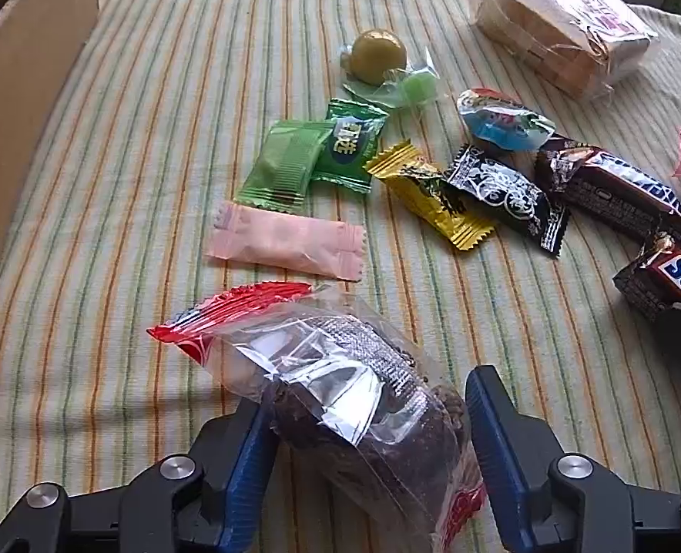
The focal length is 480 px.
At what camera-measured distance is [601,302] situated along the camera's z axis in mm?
151

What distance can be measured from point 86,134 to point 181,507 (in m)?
0.160

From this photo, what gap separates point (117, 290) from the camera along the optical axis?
0.137 meters

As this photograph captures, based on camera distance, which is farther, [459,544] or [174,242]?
[174,242]

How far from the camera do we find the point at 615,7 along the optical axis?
21.9cm

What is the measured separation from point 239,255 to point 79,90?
0.409ft

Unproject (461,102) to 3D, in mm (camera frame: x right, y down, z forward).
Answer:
(48, -70, 178)

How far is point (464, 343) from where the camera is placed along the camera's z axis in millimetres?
139

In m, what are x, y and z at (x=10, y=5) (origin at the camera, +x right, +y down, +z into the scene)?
(-0.113, -0.088, 0.111)

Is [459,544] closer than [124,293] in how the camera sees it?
Yes

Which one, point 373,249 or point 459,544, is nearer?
point 459,544

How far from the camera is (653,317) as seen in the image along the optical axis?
0.141m

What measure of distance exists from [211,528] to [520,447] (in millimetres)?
56

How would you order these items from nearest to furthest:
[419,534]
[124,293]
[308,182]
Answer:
[419,534] < [124,293] < [308,182]

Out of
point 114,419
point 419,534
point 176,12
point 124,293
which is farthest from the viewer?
point 176,12

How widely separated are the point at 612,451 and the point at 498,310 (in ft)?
0.196

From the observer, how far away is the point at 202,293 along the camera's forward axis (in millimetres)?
139

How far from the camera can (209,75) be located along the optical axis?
0.194 meters

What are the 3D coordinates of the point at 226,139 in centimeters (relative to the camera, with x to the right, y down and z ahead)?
(-4.5, -5.3, 17.5)

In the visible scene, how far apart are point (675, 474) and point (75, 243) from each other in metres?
0.216

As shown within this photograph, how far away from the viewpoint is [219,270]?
144mm

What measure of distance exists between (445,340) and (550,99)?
0.151 metres

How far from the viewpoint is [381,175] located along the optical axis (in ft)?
0.533
